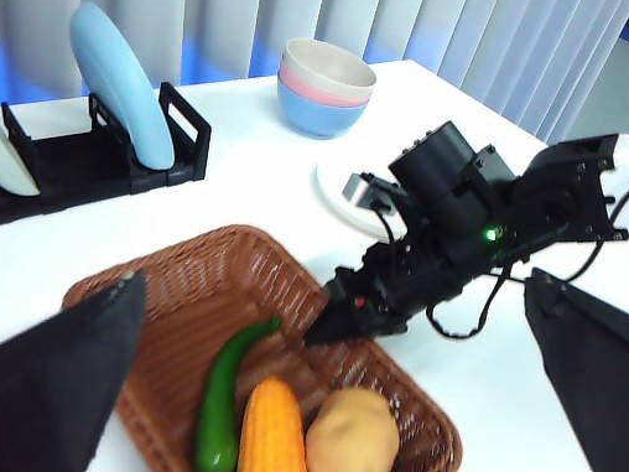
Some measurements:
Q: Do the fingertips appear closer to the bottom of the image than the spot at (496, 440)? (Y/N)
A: N.
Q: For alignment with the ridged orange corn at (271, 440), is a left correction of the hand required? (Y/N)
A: Y.
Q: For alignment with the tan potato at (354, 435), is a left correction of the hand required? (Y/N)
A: N.
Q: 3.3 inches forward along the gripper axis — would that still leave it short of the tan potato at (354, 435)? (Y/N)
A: Y.
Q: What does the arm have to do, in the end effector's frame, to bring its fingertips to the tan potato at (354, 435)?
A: Right by 0.012 meters, down by 0.233 meters and forward by 0.188 meters.
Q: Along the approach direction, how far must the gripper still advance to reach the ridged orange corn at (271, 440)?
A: 0.187 meters.
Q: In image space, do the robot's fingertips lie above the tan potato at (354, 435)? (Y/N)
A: Y.
